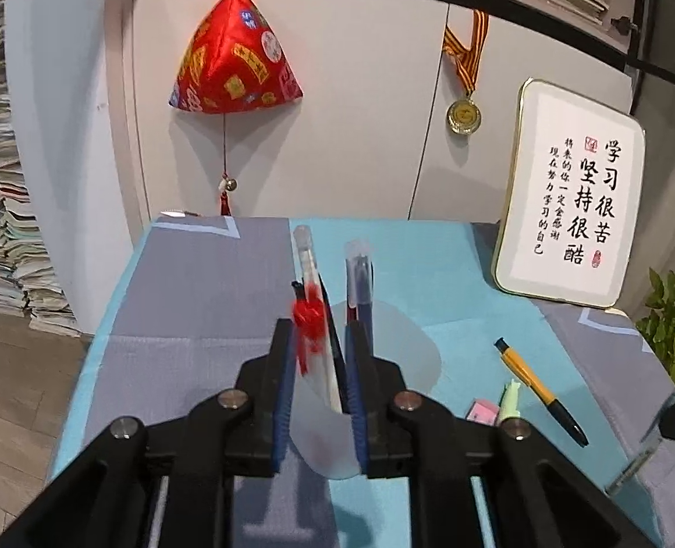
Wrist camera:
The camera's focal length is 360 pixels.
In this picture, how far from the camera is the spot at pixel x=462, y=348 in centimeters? 30.1cm
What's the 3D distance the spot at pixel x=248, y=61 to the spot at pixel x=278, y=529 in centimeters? 46.6cm
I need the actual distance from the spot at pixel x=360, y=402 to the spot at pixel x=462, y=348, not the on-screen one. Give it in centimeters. 24.6cm
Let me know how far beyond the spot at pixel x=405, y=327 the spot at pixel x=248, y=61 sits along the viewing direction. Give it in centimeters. 18.2cm
